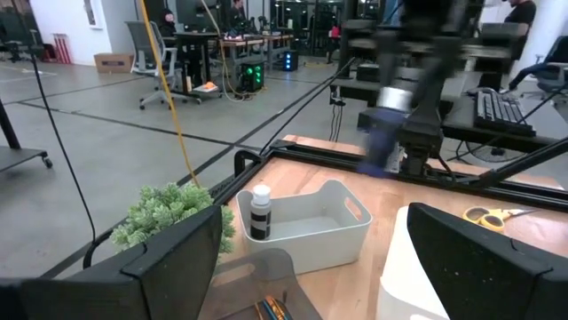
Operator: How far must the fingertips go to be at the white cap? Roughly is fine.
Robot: Approximately 35 centimetres
